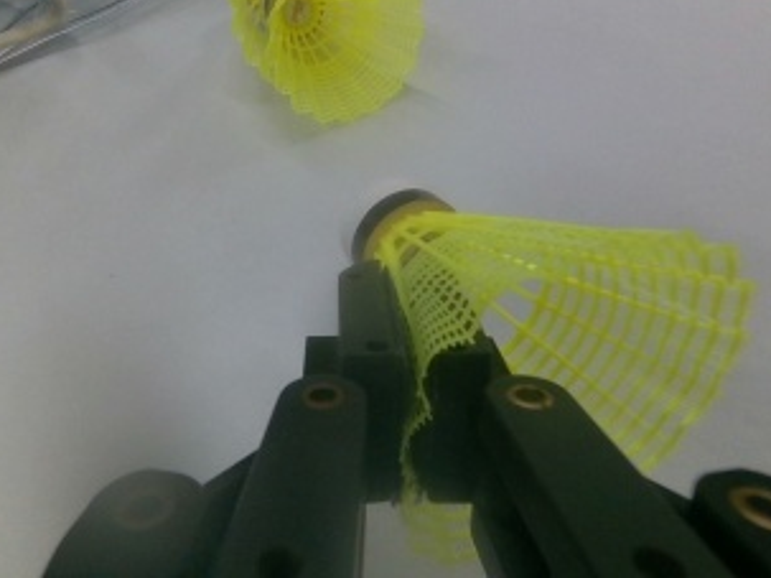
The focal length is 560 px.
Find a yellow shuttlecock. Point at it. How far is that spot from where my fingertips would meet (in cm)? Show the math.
Where the fingertips would meet: pixel (386, 304), depth ≈ 11.2 cm
Yellow shuttlecock: pixel (326, 24), depth ≈ 24.1 cm
Forward = object depth − fingertip depth = 24.1 − 11.2 = 12.9 cm
Right of the fingertips ≈ -1.6 cm
Down from the fingertips ≈ -11.4 cm
Straight-line distance = √(forward² + right² + down²) = √(12.9² + (-1.6)² + (-11.4)²) = 17.3 cm
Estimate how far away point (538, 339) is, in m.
0.155
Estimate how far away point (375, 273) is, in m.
0.109
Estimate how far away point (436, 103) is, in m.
0.228
